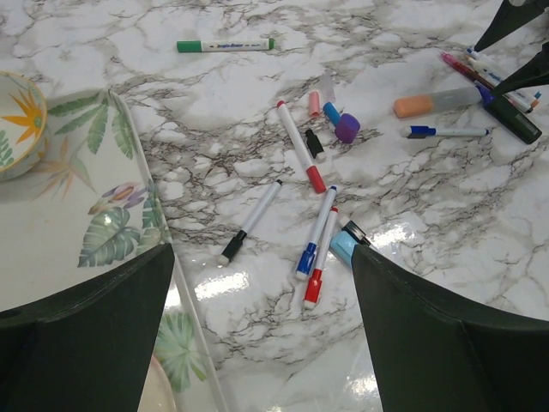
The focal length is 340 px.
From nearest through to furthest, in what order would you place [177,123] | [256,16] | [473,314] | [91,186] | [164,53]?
[473,314] → [91,186] → [177,123] → [164,53] → [256,16]

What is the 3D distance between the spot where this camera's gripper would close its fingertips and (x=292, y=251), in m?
0.213

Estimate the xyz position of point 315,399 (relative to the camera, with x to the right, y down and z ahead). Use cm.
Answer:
(3.7, 18.1, 31.8)

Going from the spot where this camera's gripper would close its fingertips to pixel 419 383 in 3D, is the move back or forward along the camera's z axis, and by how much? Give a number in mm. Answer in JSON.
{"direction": "back", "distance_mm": 67}

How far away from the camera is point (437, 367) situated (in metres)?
0.073

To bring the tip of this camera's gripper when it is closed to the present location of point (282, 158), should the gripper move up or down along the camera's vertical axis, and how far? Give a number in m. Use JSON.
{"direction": "up", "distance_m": 0.079}

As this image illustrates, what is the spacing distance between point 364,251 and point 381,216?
0.257 meters

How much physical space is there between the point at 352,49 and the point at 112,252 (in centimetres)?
38.8

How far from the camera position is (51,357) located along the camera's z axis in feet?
0.230

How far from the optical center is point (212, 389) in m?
0.310

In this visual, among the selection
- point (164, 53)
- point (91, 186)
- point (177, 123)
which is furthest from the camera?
point (164, 53)

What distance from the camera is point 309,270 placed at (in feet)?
1.132

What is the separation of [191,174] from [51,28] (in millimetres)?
274

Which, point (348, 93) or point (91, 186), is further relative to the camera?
point (348, 93)

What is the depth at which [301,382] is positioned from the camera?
321 millimetres

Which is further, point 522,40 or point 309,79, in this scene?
point 522,40

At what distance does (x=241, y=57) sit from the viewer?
430 mm

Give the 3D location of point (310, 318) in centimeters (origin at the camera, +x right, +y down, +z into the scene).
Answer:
(3.4, 10.9, 34.0)

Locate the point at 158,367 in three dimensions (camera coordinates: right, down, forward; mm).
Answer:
(-107, 143, 302)

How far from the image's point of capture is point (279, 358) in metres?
0.327

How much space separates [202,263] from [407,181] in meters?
0.252

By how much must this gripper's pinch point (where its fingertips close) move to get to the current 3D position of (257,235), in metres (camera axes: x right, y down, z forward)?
(-0.014, 0.009, 0.212)

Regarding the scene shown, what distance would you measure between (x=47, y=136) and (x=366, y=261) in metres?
0.357

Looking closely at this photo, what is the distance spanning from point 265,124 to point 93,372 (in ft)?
1.149

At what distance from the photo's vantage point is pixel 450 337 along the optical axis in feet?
0.220

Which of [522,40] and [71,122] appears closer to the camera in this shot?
[71,122]

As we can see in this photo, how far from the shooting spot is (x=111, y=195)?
35.7 centimetres
